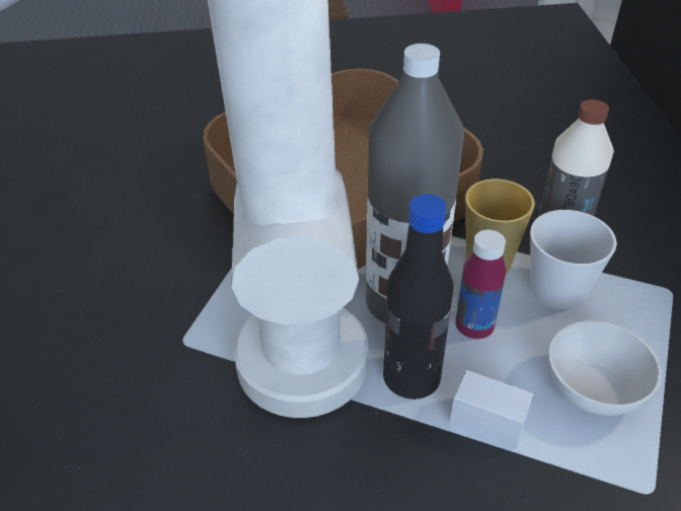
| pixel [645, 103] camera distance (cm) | 112.9 |
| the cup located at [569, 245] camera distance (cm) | 84.8 |
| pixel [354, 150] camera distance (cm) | 104.6 |
